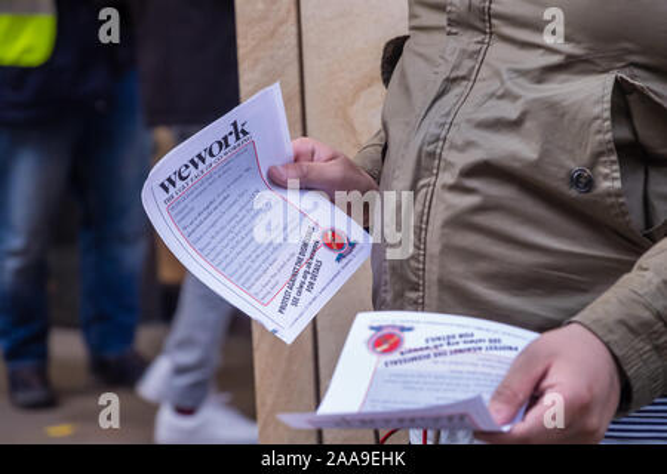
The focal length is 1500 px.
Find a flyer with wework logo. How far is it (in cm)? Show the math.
Position in the image: (252, 218)
Edges: (190, 138), (317, 310)
Apparent size = sqrt((317 - 190)**2 + (310 - 138)**2) = 214 px
Actual size ~ 20.5 cm
Depth = focal length * actual size / apparent size = 1500 * 20.5 / 214 = 143.7 cm
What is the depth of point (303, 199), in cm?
148.2
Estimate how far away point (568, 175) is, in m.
1.367
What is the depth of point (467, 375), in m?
1.270
